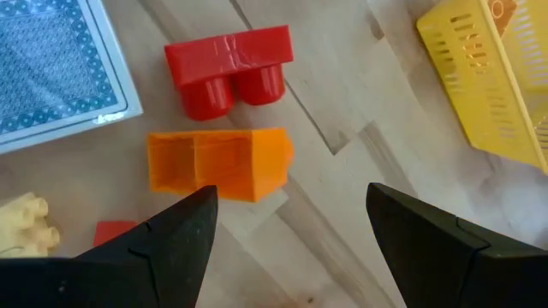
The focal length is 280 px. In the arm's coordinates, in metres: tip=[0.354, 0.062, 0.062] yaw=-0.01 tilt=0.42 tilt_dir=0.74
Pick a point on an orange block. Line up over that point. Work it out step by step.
Orange block: pixel (218, 162)
Where the gripper would land: (276, 186)
Gap right in the picture ≈ -0.027 m
Gap up in the picture ≈ 0.012 m
Picture right, in the arm's axes = (cos(yaw), sin(yaw)) = (cos(-0.01), sin(-0.01)) = (1.000, -0.010)
Picture up, in the arm's axes = (-sin(yaw), cos(yaw)) = (0.010, 1.000)
Move = gap right * picture right + gap up * picture up = -0.027 * (1.000, -0.010) + 0.012 * (0.010, 1.000) = (-0.027, 0.012) m
Target = tip + move = (0.354, 0.062) + (-0.027, 0.012) = (0.327, 0.074) m
Length of the move = sqrt((-0.027)^2 + 0.012^2) = 0.030 m
Already lined up (within 0.02 m)? 0.030 >= 0.02, so no
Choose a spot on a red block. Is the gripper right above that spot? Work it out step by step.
Red block: pixel (227, 62)
Where the gripper would land: (276, 186)
Gap right in the picture ≈ -0.022 m
Gap up in the picture ≈ 0.060 m
Picture right, in the arm's axes = (cos(yaw), sin(yaw)) = (cos(-0.01), sin(-0.01)) = (1.000, -0.010)
Picture up, in the arm's axes = (-sin(yaw), cos(yaw)) = (0.010, 1.000)
Move = gap right * picture right + gap up * picture up = -0.022 * (1.000, -0.010) + 0.060 * (0.010, 1.000) = (-0.021, 0.060) m
Target = tip + move = (0.354, 0.062) + (-0.021, 0.060) = (0.333, 0.122) m
Length of the move = sqrt((-0.021)^2 + 0.060^2) = 0.064 m
Lined up (within 0.02 m)? 0.064 >= 0.02, so no
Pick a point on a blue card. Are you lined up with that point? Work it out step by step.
Blue card: pixel (51, 68)
Where the gripper would land: (276, 186)
Gap right in the picture ≈ -0.098 m
Gap up in the picture ≈ 0.053 m
Picture right, in the arm's axes = (cos(yaw), sin(yaw)) = (cos(-0.01), sin(-0.01)) = (1.000, -0.010)
Picture up, in the arm's axes = (-sin(yaw), cos(yaw)) = (0.010, 1.000)
Move = gap right * picture right + gap up * picture up = -0.098 * (1.000, -0.010) + 0.053 * (0.010, 1.000) = (-0.097, 0.054) m
Target = tip + move = (0.354, 0.062) + (-0.097, 0.054) = (0.257, 0.116) m
Length of the move = sqrt((-0.097)^2 + 0.054^2) = 0.111 m
Lined up (within 0.02 m)? 0.111 >= 0.02, so no
